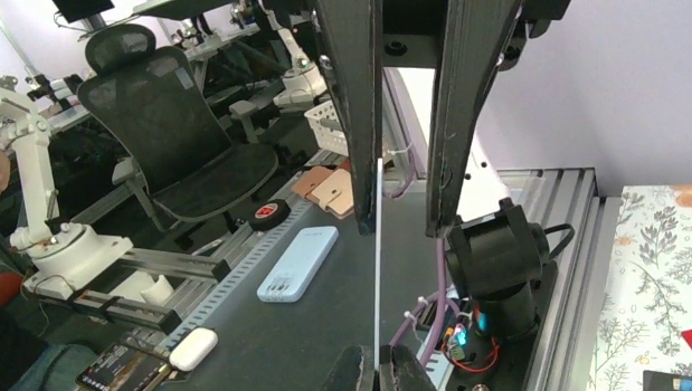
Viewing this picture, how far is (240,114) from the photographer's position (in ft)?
7.657

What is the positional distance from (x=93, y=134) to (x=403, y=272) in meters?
2.710

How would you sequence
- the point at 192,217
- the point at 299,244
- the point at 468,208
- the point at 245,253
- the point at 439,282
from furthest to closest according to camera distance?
the point at 192,217, the point at 245,253, the point at 299,244, the point at 439,282, the point at 468,208

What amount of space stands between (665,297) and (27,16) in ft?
13.481

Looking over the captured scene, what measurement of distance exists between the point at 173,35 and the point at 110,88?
165.8cm

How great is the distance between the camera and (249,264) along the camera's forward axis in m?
0.781

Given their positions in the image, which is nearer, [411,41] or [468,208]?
[411,41]

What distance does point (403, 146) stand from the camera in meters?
0.792

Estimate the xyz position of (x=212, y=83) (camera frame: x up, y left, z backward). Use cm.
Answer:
(80.9, 95.3, -352.6)

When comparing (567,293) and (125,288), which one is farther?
(125,288)

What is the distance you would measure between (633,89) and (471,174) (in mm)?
328

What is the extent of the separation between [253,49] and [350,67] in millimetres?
3715

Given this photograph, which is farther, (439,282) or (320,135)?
(320,135)

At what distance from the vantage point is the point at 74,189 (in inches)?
109.81

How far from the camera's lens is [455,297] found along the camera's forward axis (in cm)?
53.5

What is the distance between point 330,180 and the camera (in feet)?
2.899

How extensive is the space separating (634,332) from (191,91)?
7.422ft

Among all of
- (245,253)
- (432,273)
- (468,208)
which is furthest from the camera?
(245,253)

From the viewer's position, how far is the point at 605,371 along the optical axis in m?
0.415

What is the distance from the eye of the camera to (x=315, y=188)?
2.923ft

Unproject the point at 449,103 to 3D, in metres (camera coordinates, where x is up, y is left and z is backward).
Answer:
(0.022, -0.025, -0.114)

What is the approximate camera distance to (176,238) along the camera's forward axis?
2216 millimetres

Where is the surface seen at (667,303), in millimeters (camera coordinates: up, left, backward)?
(-106, -317, -450)
